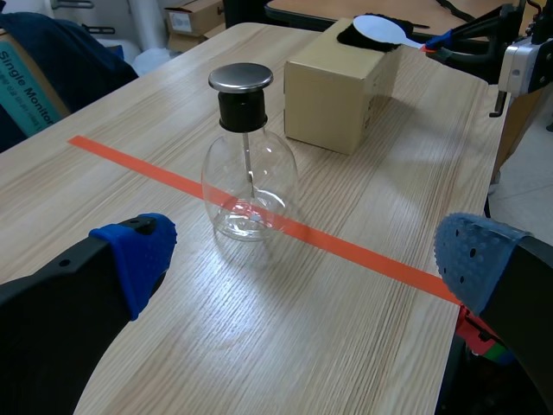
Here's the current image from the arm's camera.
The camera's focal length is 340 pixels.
How much distance separates the camera from the spot at pixel x=323, y=187? -> That's 39.4 centimetres.
how far away is the spot at pixel x=206, y=138 from the camera in this shot -> Close to 46.9 centimetres.
What's the range from the camera to the spot at pixel x=396, y=127? -> It's 47.0 centimetres away.
For this image, determine the depth of the spot at pixel x=438, y=386. -> Looks like 24.3 centimetres.
Find the depth of the spot at pixel x=292, y=304. -> The camera is 29.3 centimetres from the spot at pixel x=292, y=304.
What is the depth value of the spot at pixel x=165, y=84? -> Roughly 58.8 centimetres.
Distance of the spot at pixel x=451, y=228 from the lens? -> About 9.8 centimetres.
